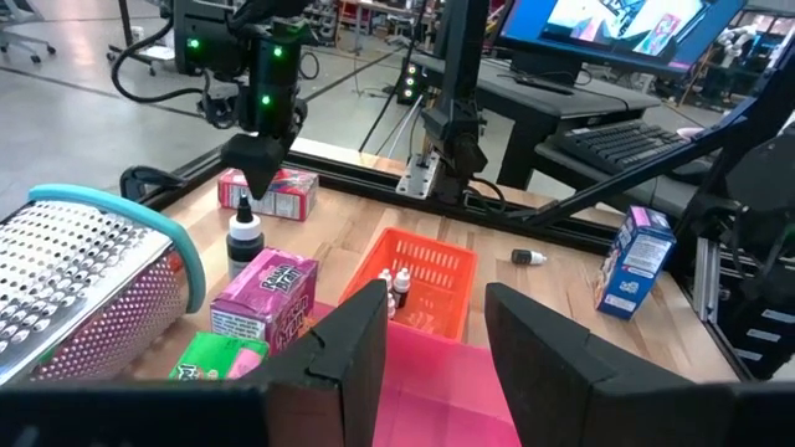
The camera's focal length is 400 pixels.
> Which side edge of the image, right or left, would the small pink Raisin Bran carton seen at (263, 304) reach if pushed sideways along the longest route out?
right
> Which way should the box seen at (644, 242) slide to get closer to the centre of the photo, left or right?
left
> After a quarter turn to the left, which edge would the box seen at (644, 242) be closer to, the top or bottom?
top
